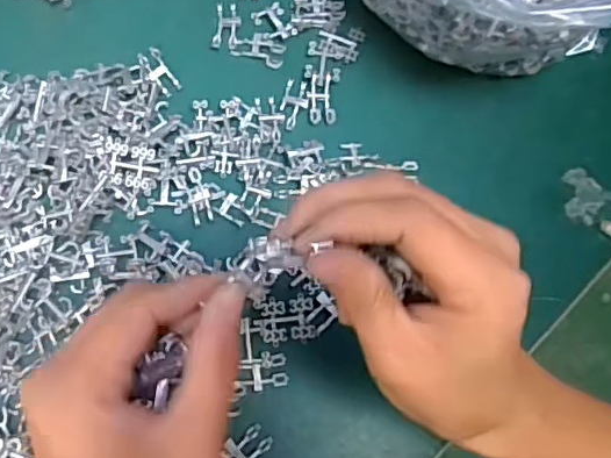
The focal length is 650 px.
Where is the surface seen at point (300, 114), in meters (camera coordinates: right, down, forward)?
(-0.007, -0.073, 0.411)

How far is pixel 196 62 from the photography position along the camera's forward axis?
1.350 feet

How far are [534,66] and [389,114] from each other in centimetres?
9.5

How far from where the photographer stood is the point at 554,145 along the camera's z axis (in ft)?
1.434

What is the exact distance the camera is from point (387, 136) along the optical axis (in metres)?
0.416

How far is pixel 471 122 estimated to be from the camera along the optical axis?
428 mm

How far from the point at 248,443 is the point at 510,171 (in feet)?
0.754

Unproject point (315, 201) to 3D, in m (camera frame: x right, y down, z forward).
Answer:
(0.001, -0.010, 0.226)

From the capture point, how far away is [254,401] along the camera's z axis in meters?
0.366

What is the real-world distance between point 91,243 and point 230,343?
0.190 meters

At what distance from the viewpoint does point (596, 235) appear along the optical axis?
0.420 metres

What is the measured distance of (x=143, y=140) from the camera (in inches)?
14.96

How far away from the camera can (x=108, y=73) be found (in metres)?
0.389

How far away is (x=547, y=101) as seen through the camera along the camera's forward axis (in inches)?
17.41

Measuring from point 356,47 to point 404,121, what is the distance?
59mm

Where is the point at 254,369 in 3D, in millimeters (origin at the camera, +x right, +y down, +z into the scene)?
(-32, 79, 369)
